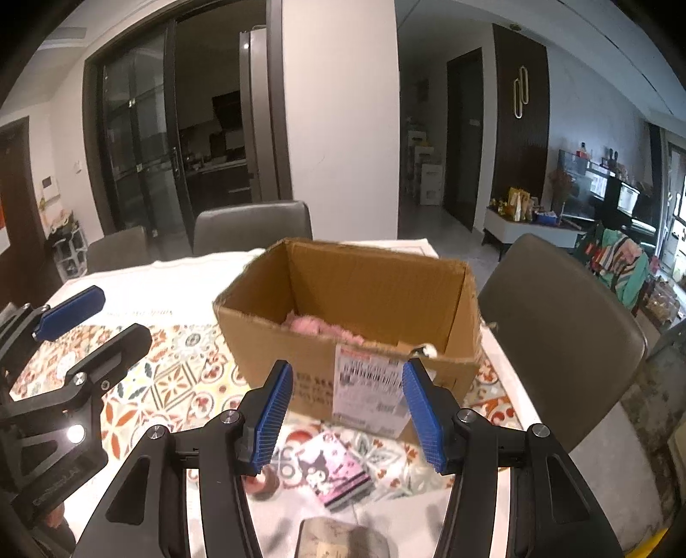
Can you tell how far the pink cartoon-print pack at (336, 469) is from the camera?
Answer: The camera is 8.2 in from the pink cartoon-print pack at (336, 469).
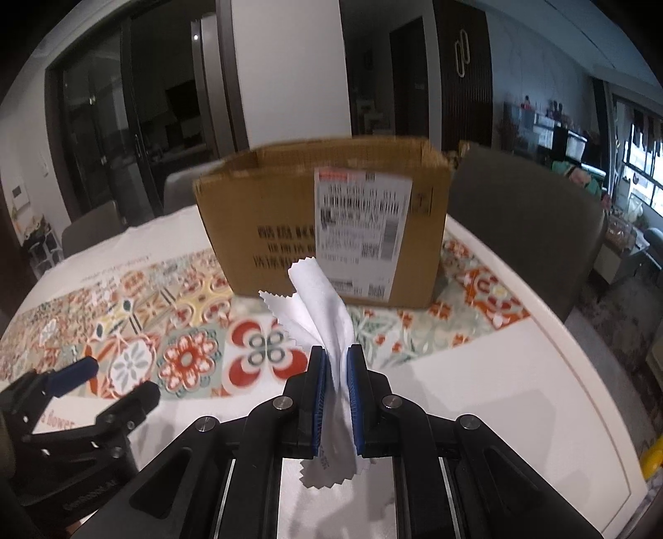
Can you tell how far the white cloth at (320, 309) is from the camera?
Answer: The camera is 5.7 in from the white cloth at (320, 309).
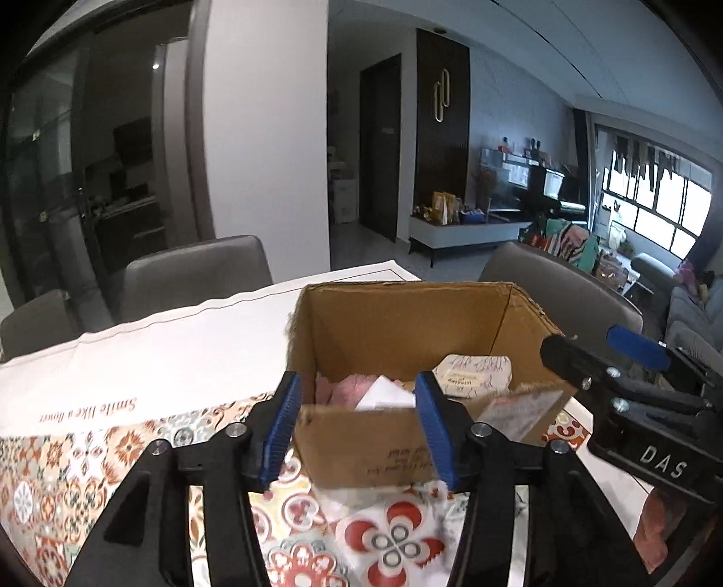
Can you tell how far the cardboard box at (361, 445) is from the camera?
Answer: The camera is 6.8 in from the cardboard box at (361, 445).
